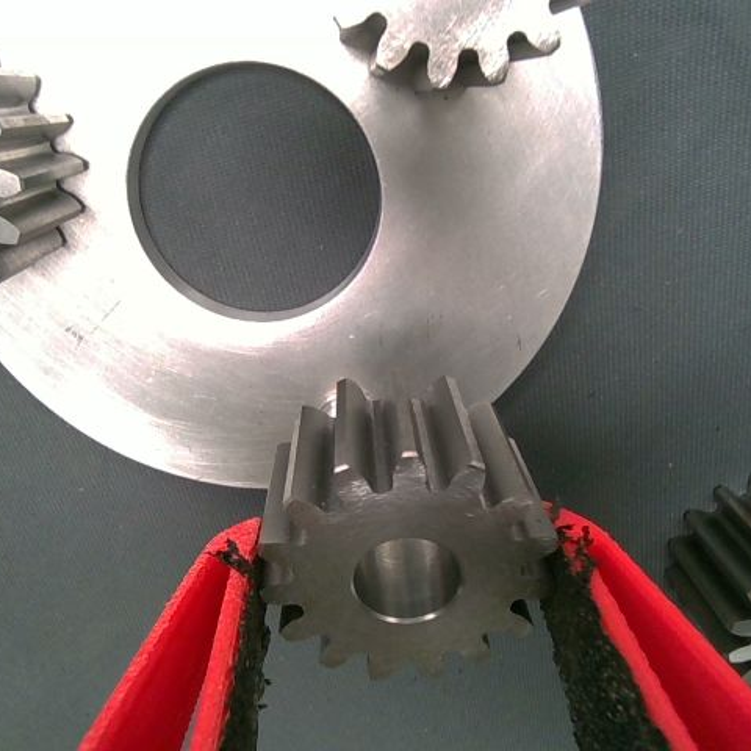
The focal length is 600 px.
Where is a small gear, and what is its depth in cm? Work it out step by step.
Location: (387, 509)
Edges: (263, 530), (551, 525)
Size in the image = sqrt((551 - 263)**2 + (530 - 525)**2) = 288 px
Physical size ~ 3.9 cm
Distance from the camera = focal length * physical size / size in the image = 600 * 3.9 / 288 = 8.1 cm
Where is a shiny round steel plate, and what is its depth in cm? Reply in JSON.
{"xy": [191, 384], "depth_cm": 13.6}
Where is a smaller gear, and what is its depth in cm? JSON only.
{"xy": [487, 32], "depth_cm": 8.3}
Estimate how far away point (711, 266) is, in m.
0.13
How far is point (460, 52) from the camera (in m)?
0.09
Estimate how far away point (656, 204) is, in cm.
12.7
